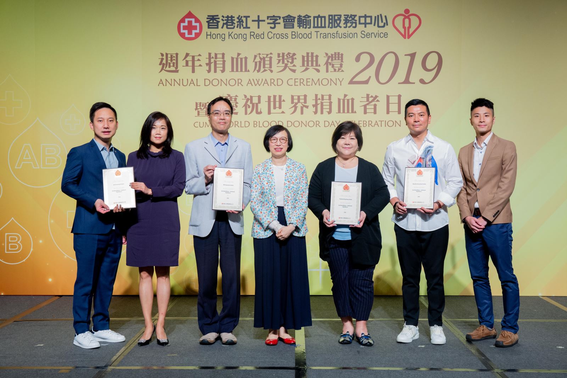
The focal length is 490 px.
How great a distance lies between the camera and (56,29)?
15.9ft

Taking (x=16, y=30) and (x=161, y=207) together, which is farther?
(x=16, y=30)

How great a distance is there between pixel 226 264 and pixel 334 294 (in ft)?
2.53

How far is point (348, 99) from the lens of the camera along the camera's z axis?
4832mm

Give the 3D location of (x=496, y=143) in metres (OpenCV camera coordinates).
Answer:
(1.46, -0.31, 3.37)

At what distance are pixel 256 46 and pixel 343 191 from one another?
2295 mm

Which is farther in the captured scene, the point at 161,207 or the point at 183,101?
the point at 183,101

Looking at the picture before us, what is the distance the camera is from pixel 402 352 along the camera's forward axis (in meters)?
3.18

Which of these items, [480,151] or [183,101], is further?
[183,101]

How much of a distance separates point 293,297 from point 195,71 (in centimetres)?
264

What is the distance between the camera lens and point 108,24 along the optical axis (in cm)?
483

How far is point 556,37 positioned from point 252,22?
9.74ft

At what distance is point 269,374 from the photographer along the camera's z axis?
2789mm

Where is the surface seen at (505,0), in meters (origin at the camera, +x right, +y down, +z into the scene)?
(2.16, -1.83, 4.77)

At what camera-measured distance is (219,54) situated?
191 inches

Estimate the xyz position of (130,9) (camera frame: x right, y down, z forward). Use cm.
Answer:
(-150, -177, 482)

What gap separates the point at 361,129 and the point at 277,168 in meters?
2.00

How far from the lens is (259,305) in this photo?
128 inches

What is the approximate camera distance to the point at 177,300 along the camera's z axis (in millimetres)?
4734

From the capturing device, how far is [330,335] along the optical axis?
140 inches

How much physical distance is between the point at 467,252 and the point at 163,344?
225cm
